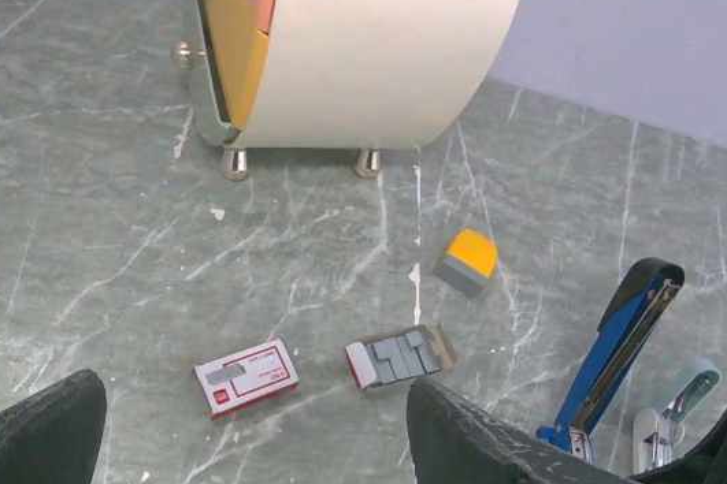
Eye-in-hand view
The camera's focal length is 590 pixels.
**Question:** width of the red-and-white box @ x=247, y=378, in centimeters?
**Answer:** Probably around 3.7 cm.

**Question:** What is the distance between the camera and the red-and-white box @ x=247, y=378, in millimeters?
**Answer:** Roughly 423 mm from the viewpoint.

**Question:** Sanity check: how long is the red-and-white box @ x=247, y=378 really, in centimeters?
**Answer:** Somewhere around 6.8 cm.

